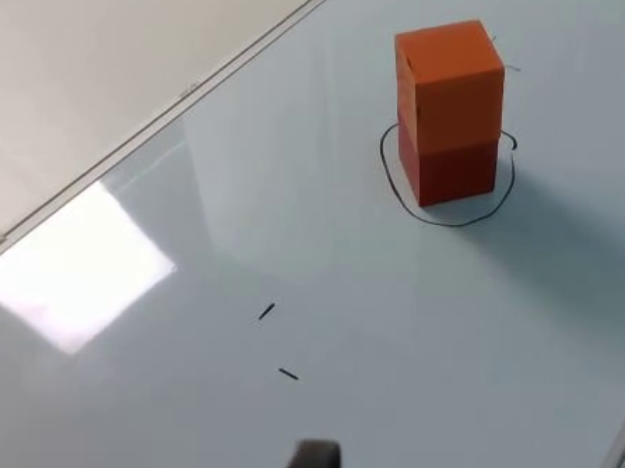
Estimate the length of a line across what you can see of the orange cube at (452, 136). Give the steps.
Real size ≈ 10.4 cm
Edges: (448, 25), (455, 199)
Apparent size = √((455 − 448)² + (199 − 25)²) = 174 px
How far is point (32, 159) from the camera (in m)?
0.59
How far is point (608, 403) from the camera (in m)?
0.44
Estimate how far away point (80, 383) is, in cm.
46.0
